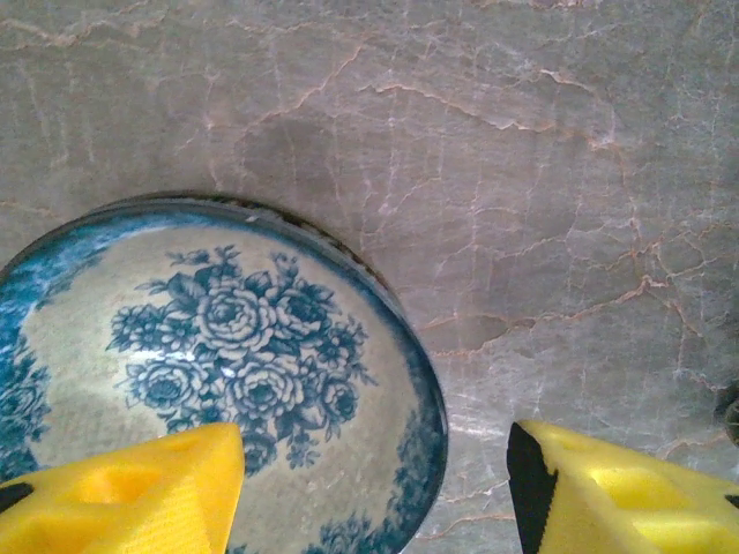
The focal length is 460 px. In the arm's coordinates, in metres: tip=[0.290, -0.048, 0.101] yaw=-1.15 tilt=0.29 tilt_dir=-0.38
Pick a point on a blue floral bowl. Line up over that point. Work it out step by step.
Blue floral bowl: at (207, 369)
Where the gripper would land: (336, 350)
Error right in the picture ~ -0.043 m
Error up in the picture ~ -0.009 m
Picture right, in the arm's axes = (cos(yaw), sin(yaw)) = (cos(-1.15), sin(-1.15)) = (0.408, -0.913)
Picture up, in the arm's axes = (-sin(yaw), cos(yaw)) = (0.913, 0.408)
Move = error right * picture right + error up * picture up = -0.043 * (0.408, -0.913) + (-0.009) * (0.913, 0.408) = (-0.026, 0.036) m
New position = tip + move = (0.290, -0.048) + (-0.026, 0.036) = (0.264, -0.012) m
Length of the move = sqrt((-0.026)**2 + 0.036**2) = 0.044 m
Already lined up (within 0.02 m)? 0.044 >= 0.02, so no
